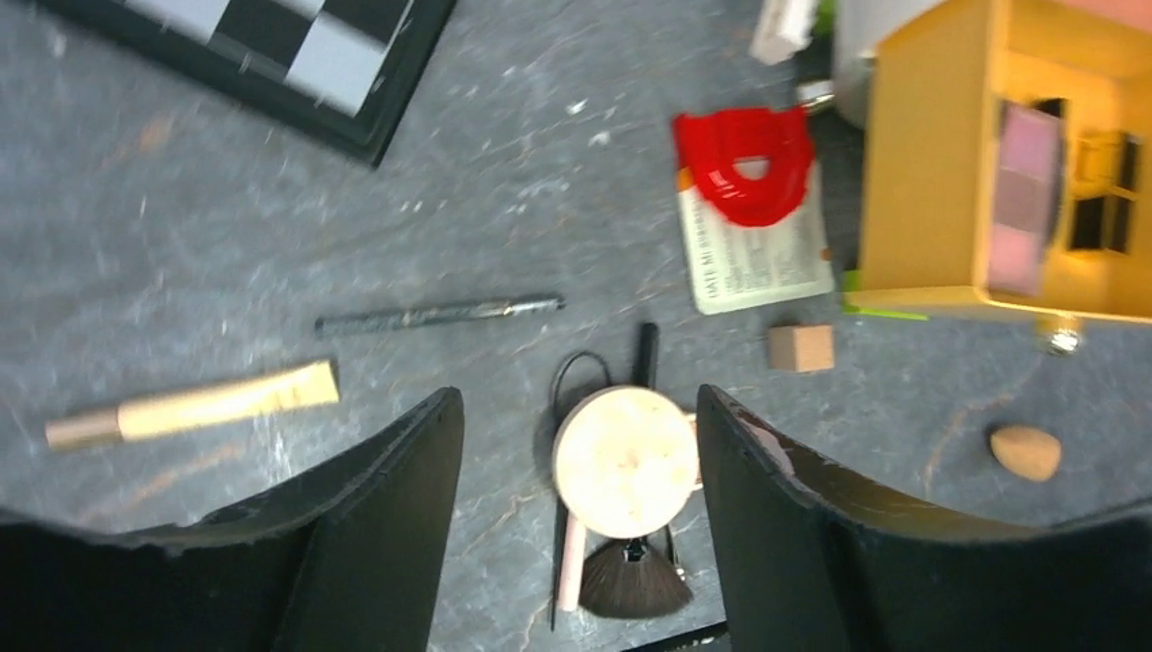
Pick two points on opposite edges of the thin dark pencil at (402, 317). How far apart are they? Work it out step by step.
Actual size: about 14.1 cm
Opposite edges: (314, 328), (562, 298)
Apparent size = sqrt((562 - 314)^2 + (328 - 298)^2) = 250 px
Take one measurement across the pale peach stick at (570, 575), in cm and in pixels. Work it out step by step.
Actual size: about 5.5 cm
Opposite edges: (565, 611), (578, 521)
Apparent size = sqrt((578 - 565)^2 + (611 - 521)^2) = 91 px
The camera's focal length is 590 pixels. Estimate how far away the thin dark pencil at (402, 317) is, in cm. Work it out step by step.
Distance = focal length * actual size / apparent size = 590 * 14.1 / 250 = 33.3 cm
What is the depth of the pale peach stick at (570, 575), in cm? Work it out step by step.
Distance = focal length * actual size / apparent size = 590 * 5.5 / 91 = 35.7 cm
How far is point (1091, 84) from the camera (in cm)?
37.1
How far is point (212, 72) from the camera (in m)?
0.275
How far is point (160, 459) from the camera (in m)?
0.299
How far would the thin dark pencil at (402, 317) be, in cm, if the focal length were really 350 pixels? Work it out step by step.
Distance = focal length * actual size / apparent size = 350 * 14.1 / 250 = 19.7 cm
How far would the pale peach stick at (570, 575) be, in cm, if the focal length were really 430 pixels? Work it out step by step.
Distance = focal length * actual size / apparent size = 430 * 5.5 / 91 = 26.0 cm
